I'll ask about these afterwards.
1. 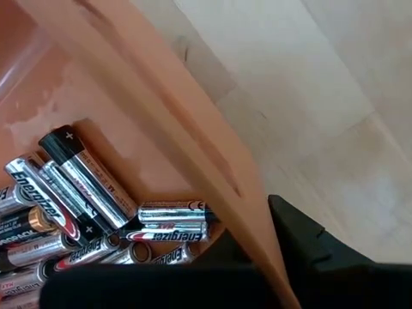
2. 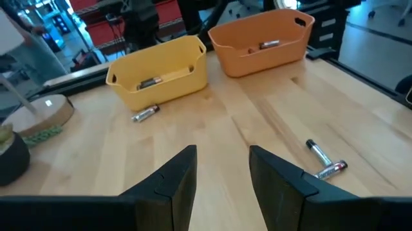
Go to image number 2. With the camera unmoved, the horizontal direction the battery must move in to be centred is left.
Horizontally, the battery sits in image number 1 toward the left.
